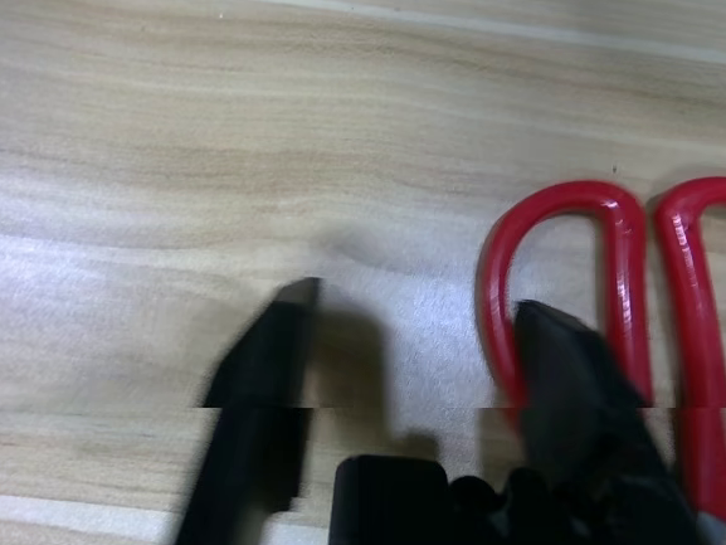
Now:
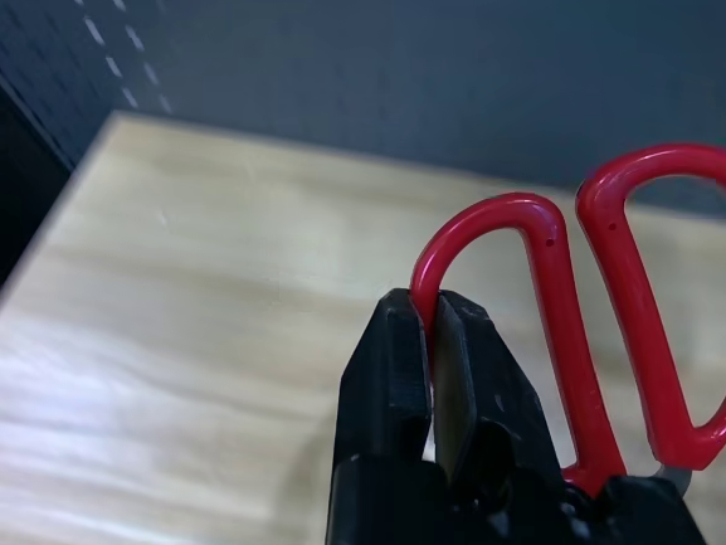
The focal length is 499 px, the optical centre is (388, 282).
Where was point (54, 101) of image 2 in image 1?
out of view
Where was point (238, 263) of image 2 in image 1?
out of view
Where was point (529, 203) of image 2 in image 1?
moved
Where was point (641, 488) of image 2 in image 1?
on the gripper
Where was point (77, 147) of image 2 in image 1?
out of view
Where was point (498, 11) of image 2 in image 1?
out of view
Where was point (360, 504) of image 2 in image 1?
on the gripper
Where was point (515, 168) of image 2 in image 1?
out of view
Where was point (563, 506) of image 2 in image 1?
on the gripper
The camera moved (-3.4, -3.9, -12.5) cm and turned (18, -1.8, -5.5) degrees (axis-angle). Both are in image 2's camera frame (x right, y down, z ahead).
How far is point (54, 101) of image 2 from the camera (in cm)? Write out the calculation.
Match in image 1: out of view, so can't triangulate
Estimated depth: about 35.0 cm
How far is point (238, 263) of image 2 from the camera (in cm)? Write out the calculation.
Match in image 1: out of view, so can't triangulate
Estimated depth: about 30.0 cm
